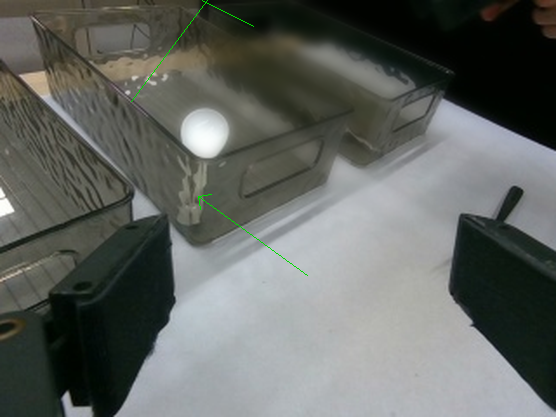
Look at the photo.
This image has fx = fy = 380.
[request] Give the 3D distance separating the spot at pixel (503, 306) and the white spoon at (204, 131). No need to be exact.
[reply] Best guess: 30 cm.
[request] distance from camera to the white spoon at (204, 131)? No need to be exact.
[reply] About 34 cm.
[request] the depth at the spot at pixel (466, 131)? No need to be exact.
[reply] 49 cm from the camera.
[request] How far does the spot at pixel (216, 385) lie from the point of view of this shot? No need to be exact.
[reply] Looks like 20 cm.
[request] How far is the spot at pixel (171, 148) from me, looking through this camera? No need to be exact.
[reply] The spot at pixel (171, 148) sits about 23 cm away.
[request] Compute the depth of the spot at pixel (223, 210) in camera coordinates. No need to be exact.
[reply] About 26 cm.
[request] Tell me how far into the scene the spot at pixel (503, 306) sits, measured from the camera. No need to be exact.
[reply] Its depth is about 8 cm.
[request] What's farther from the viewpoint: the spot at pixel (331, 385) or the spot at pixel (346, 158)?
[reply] Looks like the spot at pixel (346, 158).
